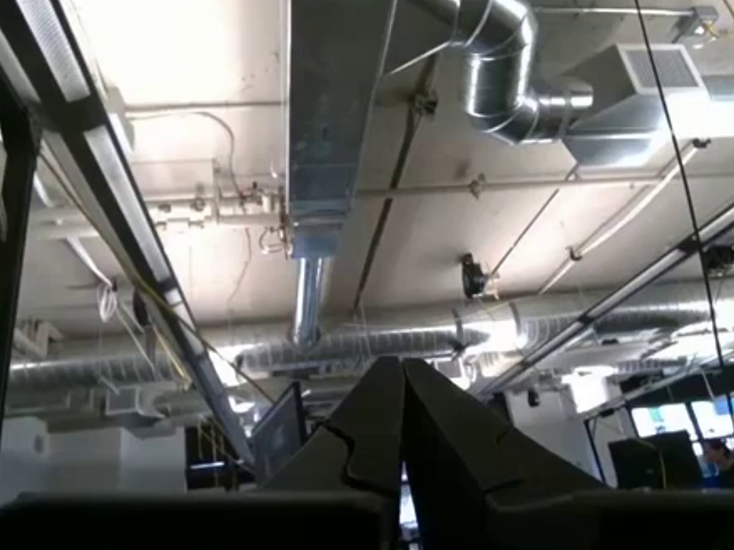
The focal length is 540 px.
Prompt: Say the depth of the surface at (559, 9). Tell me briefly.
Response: Roughly 2.42 metres from the viewpoint.

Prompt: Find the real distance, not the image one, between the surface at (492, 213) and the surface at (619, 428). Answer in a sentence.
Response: It comes to 2.87 metres.

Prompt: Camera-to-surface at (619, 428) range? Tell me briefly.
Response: Approximately 5.27 metres.

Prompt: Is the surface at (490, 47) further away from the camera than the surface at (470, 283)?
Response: no

